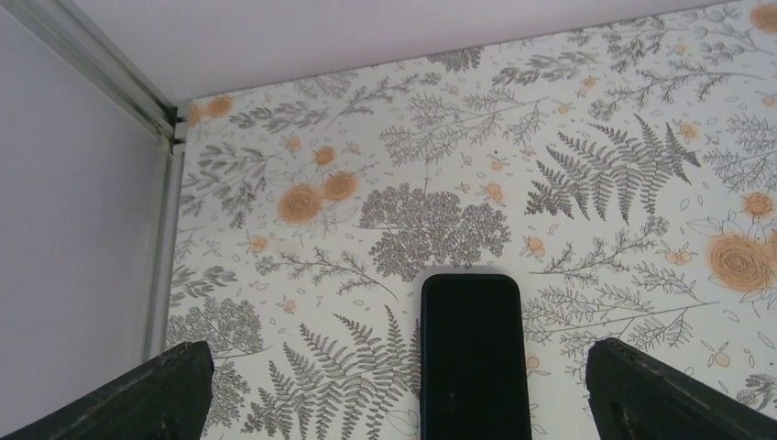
### would 9.8 centimeters of forward travel leave the gripper short of the phone
yes

### Which direction, left or right, aligns the end effector with the phone?
Right, judging by the image.

### Seen from my wrist camera, is the phone above or below my line, and how far?
Offset is 14.6 centimeters down.

